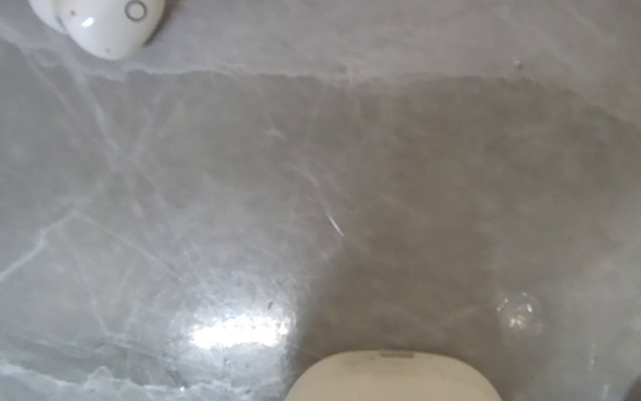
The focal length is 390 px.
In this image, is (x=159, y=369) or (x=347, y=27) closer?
(x=347, y=27)

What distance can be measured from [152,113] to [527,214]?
0.309ft

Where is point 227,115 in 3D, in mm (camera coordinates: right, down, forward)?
(-21, -19, 101)

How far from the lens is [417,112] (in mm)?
92

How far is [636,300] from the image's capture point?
3.47 inches

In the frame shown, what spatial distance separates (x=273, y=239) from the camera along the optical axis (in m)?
0.104

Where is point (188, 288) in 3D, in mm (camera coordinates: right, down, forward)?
(-33, 22, 110)

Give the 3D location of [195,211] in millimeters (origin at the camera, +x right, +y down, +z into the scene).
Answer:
(-30, 3, 106)

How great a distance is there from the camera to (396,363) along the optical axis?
92 mm

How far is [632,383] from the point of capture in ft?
0.300

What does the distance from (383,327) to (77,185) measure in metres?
0.085

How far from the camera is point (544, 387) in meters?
0.096

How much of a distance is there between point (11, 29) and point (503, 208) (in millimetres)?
123

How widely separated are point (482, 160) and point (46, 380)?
13.2 cm

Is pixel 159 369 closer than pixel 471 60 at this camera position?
No

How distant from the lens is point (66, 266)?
116 millimetres

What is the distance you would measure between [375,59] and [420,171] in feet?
0.087

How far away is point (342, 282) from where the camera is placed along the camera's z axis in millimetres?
102

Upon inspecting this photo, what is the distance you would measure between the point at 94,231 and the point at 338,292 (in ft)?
0.211

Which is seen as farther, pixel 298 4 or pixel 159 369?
pixel 159 369

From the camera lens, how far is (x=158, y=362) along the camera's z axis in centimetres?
11.6
